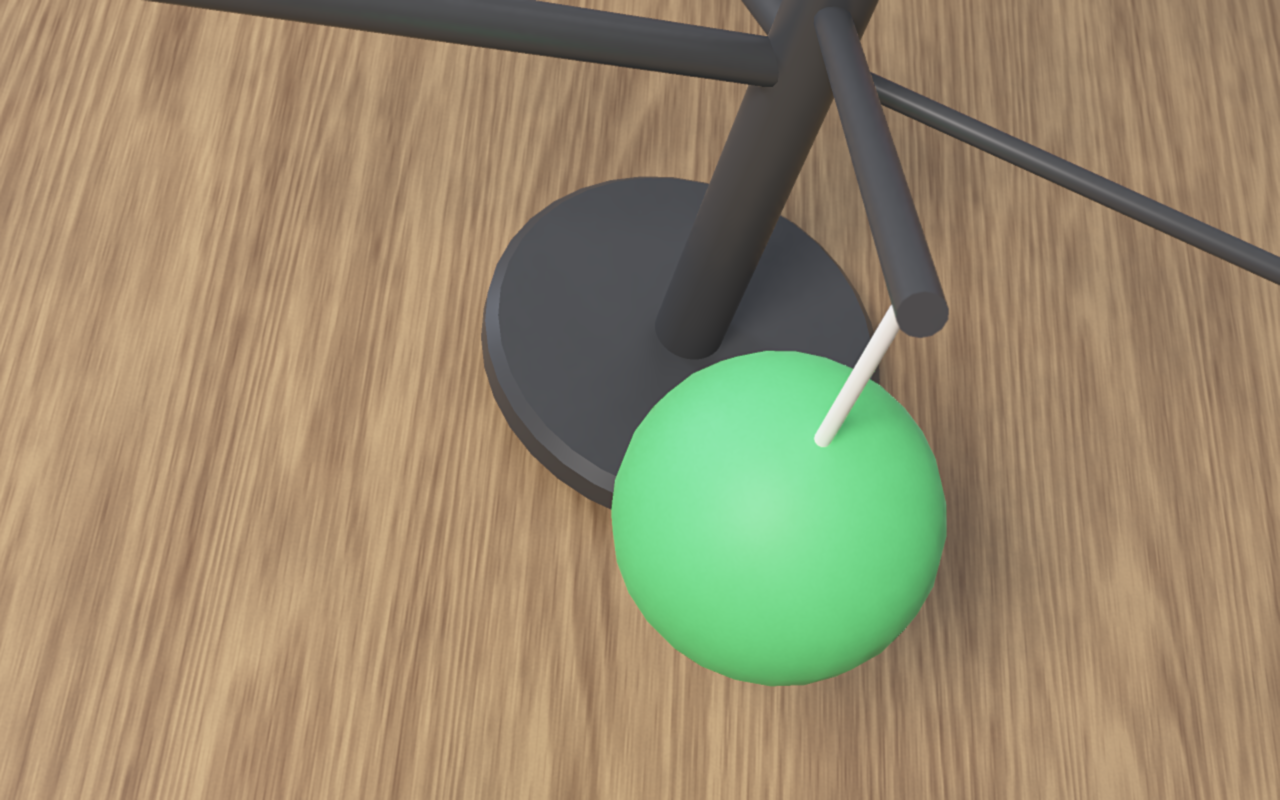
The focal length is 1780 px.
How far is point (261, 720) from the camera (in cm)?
40.9
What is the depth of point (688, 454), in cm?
31.2
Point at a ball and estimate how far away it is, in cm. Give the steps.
Position in the image: (778, 520)
Edges: (661, 400), (897, 636)
Size in the image = √((897 − 661)² + (636 − 400)²) = 334 px
Actual size ≈ 6.1 cm
Depth = focal length × actual size ÷ size in the image = 1780 × 6.1 ÷ 334 = 32.5 cm
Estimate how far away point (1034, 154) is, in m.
0.382
